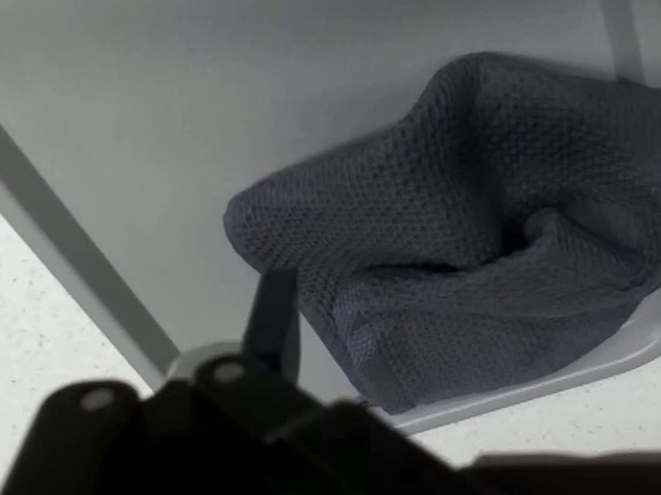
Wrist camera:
What is the depth value of the towel near (475, 198)? Answer in a sentence. The distance between the lens and the towel near (475, 198) is 33.7 centimetres.
Pick the farther one: the spot at (344, 489) or the spot at (557, 73). Answer in a sentence. Between the spot at (344, 489) and the spot at (557, 73), the one lying at greater depth is the spot at (557, 73).
From this vantage point, how far off is the spot at (206, 368)? Answer in a sentence. The estimated depth of the spot at (206, 368) from the camera is 11.8 centimetres.
how much behind the spot at (374, 464) is the spot at (93, 305)
Answer in a sentence. Relative to the camera, the spot at (93, 305) is deeper than the spot at (374, 464) by 29.0 centimetres.
Need depth of the spot at (186, 211) from the camera. Answer in a sentence. The depth at the spot at (186, 211) is 36.5 centimetres.
What's the length of the vector from the towel near (475, 198) to the spot at (374, 464)? Answer in a sentence. The segment joining the towel near (475, 198) and the spot at (374, 464) has a length of 25.9 centimetres.
Along the viewing direction, how far away is the spot at (419, 166)? Answer in a sentence. Along the camera's viewing axis, the spot at (419, 166) is 32.1 centimetres out.
